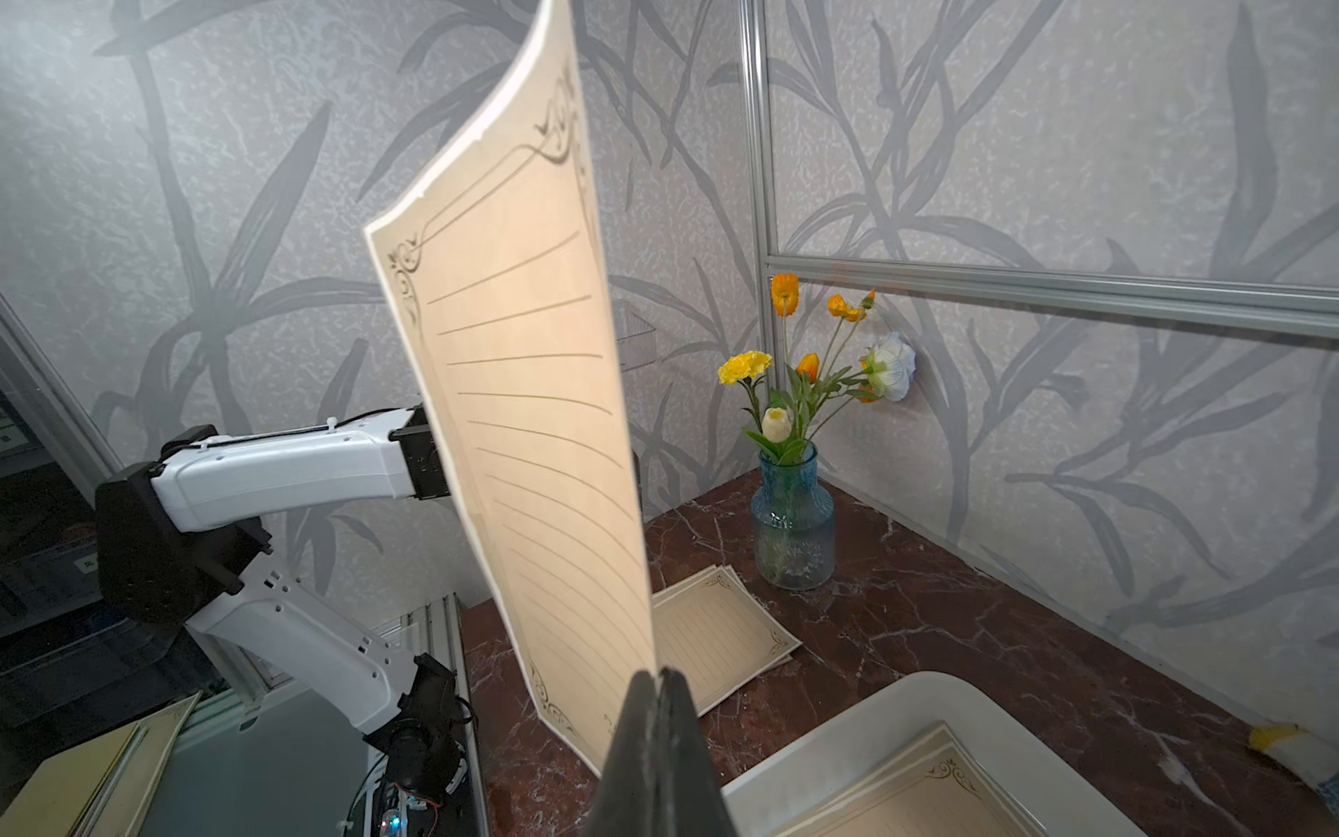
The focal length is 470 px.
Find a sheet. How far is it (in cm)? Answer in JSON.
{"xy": [485, 245], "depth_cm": 11.0}
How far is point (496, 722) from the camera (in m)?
0.61
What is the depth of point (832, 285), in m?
0.81
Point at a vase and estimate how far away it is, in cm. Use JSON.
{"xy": [792, 503], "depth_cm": 67.3}
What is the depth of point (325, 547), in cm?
73.0
